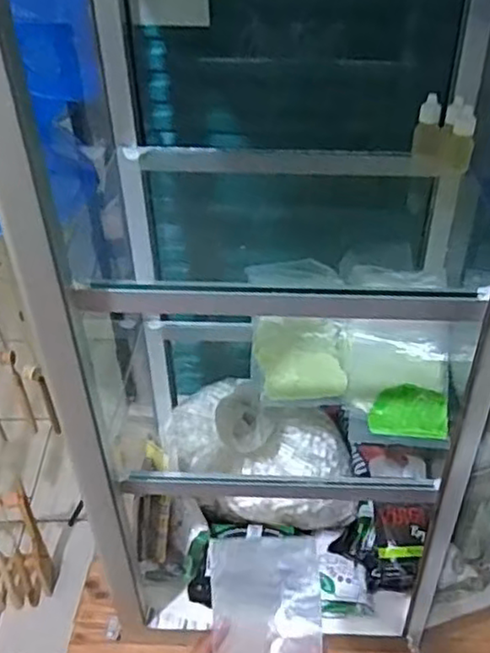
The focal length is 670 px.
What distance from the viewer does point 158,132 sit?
0.769m

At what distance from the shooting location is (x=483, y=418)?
0.461 meters

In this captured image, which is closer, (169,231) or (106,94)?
(106,94)

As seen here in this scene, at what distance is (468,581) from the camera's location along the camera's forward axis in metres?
0.717

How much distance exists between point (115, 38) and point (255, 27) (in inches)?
10.40

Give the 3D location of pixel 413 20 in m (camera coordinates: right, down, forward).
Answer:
(0.167, -0.299, 0.679)

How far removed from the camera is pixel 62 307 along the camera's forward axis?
471 mm

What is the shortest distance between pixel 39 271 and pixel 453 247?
16.83 inches

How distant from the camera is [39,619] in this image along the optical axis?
1.604 metres

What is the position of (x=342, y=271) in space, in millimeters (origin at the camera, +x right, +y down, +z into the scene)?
(109, -60, 744)

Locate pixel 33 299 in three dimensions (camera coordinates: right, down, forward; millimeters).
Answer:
(-142, -17, 460)

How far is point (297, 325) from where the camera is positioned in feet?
2.441

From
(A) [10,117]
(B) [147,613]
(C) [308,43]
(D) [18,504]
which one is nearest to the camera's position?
(A) [10,117]

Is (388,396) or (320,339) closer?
(388,396)

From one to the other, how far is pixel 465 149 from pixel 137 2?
315 mm

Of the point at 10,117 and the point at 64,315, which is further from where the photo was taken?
the point at 64,315

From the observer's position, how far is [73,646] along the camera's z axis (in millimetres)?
728

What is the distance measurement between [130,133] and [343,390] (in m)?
0.328

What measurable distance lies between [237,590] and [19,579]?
134.5cm

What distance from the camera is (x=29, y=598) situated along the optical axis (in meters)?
1.617

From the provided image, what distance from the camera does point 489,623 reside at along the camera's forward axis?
0.730 meters

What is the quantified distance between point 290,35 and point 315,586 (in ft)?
2.052

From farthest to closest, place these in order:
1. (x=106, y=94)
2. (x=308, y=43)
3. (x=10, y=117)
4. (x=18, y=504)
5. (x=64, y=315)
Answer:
(x=18, y=504), (x=308, y=43), (x=106, y=94), (x=64, y=315), (x=10, y=117)
